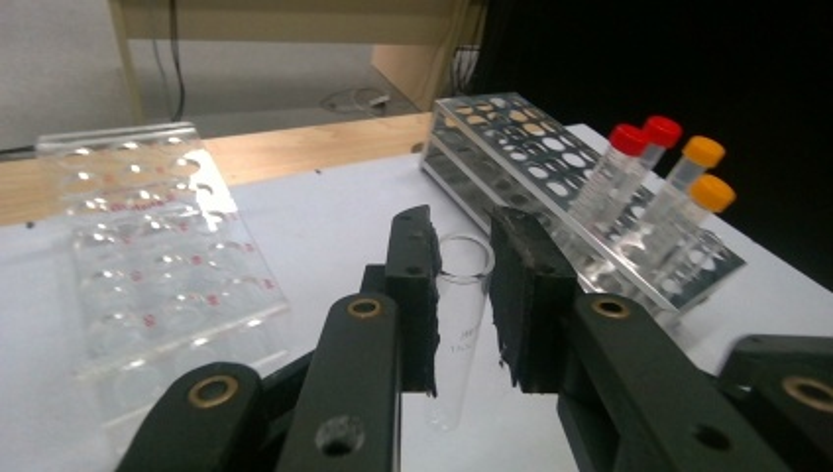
If someone looks at this photo as it is, which side, right or left, should they search for the red cap at (663,132)?
Right
With columns numbered from the right edge, is the column shift that would bring the orange cap at (712,193) to the centre negative or positive?
Positive
If this photo were mirrored left to right, would the red cap at (663,132) end up on the left half?
Yes
